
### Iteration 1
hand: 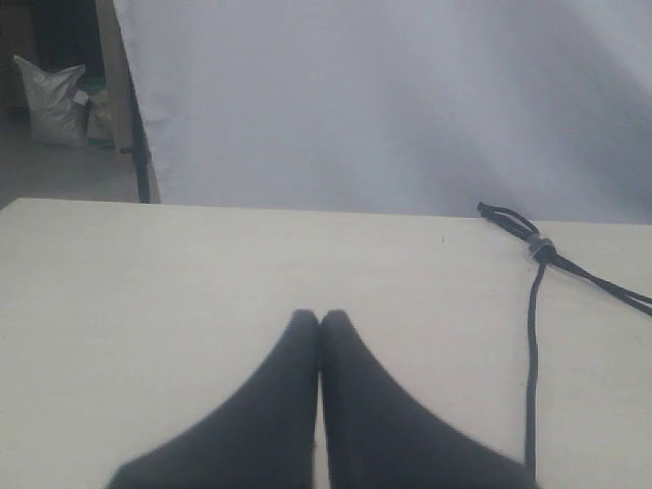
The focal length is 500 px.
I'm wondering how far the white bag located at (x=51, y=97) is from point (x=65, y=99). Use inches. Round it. ~2 inches
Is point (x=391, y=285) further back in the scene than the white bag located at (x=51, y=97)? No
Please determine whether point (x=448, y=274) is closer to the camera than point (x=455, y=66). Yes

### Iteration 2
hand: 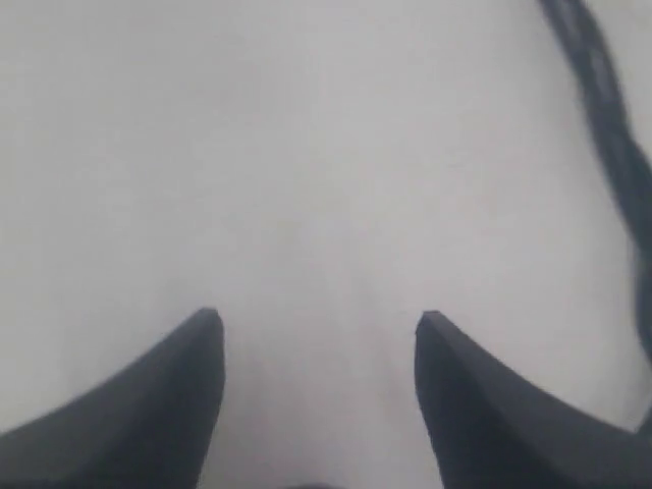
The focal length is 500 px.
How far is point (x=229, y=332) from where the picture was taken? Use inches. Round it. 9 inches from the camera.
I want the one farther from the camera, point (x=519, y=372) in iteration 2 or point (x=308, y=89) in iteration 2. Point (x=308, y=89) in iteration 2 sits farther back.
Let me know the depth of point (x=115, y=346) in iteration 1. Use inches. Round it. That's 16 inches.
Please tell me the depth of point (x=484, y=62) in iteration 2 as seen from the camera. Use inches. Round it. I'd estimate 12 inches.
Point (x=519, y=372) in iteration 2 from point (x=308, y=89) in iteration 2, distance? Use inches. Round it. approx 7 inches
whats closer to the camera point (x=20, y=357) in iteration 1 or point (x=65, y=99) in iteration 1 Point (x=20, y=357) in iteration 1 is closer to the camera.
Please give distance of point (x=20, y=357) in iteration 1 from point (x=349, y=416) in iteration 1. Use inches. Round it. I get 16 inches.
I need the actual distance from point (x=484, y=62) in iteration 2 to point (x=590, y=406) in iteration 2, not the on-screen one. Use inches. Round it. Just about 7 inches.
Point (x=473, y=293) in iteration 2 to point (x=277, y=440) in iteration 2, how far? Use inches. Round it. It's about 4 inches.
